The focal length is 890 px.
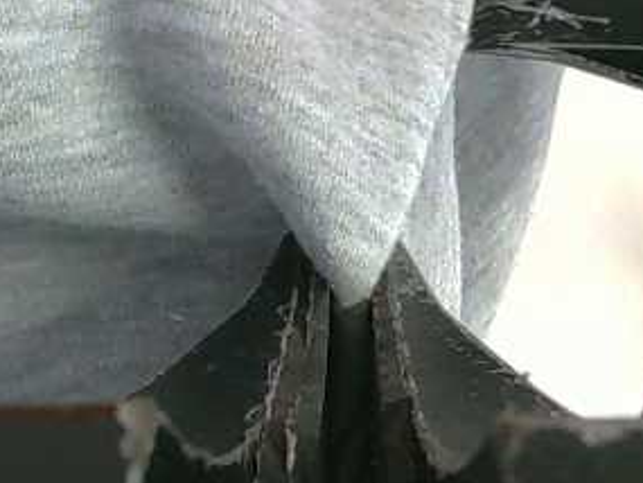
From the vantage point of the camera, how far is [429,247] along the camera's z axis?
5.73 inches

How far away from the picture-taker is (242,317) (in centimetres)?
10.6

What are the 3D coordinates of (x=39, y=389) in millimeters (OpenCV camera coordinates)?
(-44, 23, 144)

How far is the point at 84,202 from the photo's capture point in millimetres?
135

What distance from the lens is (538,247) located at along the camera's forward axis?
41.4 centimetres

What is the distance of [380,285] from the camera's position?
0.120 m

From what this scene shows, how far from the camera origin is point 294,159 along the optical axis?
115mm

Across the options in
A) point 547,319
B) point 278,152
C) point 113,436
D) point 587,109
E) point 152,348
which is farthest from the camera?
point 587,109

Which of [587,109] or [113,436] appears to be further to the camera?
[587,109]

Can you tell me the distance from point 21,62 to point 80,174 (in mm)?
19

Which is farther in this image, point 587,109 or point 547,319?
point 587,109

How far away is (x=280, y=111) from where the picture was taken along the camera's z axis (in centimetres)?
11.6

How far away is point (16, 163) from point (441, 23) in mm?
66

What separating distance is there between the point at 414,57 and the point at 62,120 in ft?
0.169

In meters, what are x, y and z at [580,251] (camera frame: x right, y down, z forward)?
(0.130, 0.005, 0.440)

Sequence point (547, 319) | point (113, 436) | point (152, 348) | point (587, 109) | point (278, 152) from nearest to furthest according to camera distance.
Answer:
point (113, 436), point (278, 152), point (152, 348), point (547, 319), point (587, 109)

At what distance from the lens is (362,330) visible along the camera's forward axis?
0.116 m

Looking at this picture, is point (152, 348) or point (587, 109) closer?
point (152, 348)

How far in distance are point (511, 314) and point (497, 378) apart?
31.1 cm

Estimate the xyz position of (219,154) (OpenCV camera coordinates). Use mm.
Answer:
(-15, -13, 129)

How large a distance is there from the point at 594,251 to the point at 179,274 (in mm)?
343

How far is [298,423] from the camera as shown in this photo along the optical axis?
9.4 cm
